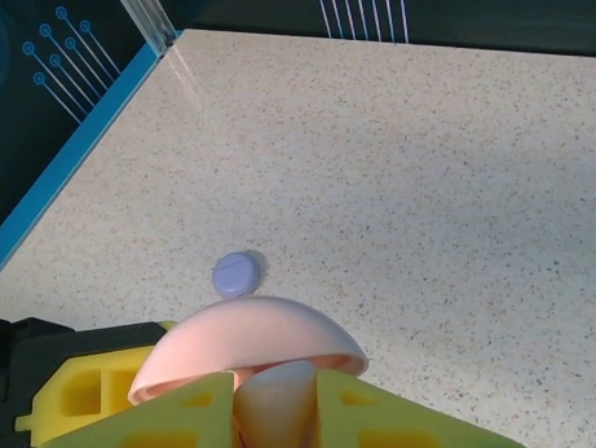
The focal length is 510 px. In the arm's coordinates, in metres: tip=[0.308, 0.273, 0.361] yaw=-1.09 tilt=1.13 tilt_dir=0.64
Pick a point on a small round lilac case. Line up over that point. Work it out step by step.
Small round lilac case: at (237, 273)
Spot straight below the gripper: (274, 399)
Error right in the image ≈ -0.143 m
Error up in the image ≈ 0.228 m
Image right, in the arm's axes = (cos(yaw), sin(yaw)) = (cos(-1.09), sin(-1.09)) = (0.462, -0.887)
Image up, in the arm's axes = (-sin(yaw), cos(yaw)) = (0.887, 0.462)
Move = error right × image right + error up × image up = -0.143 × (0.462, -0.887) + 0.228 × (0.887, 0.462) = (0.136, 0.232) m
Target = tip + move = (0.308, 0.273) + (0.136, 0.232) = (0.444, 0.505) m
Distance to move = √(0.136² + 0.232²) = 0.269 m
Lined up before moving (within 0.02 m)? 0.269 ≥ 0.02, so no
